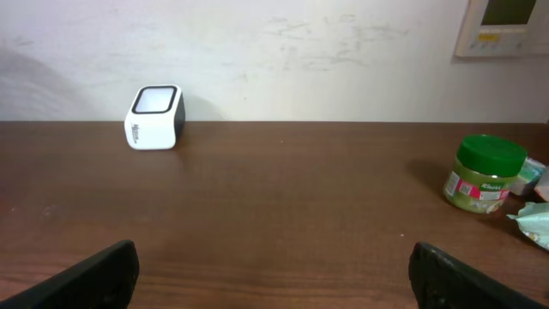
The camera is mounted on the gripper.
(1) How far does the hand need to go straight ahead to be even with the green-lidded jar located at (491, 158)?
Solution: approximately 0.216 metres
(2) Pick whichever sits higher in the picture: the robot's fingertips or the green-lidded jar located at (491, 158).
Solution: the green-lidded jar located at (491, 158)
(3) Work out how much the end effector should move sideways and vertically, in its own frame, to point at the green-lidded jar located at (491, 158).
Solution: right by 0.250 metres and down by 0.065 metres
